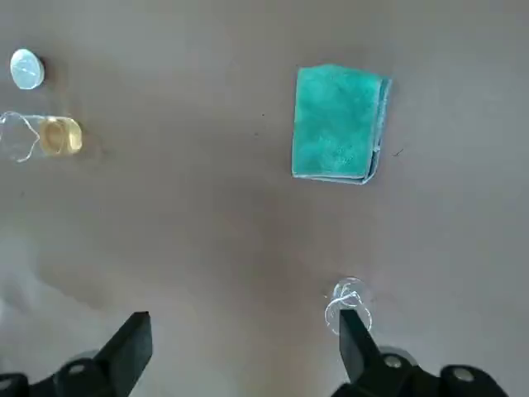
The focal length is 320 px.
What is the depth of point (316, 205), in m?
0.468
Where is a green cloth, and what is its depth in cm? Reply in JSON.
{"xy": [340, 101], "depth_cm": 40.9}
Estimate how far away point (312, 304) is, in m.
0.501
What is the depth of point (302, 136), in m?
0.439
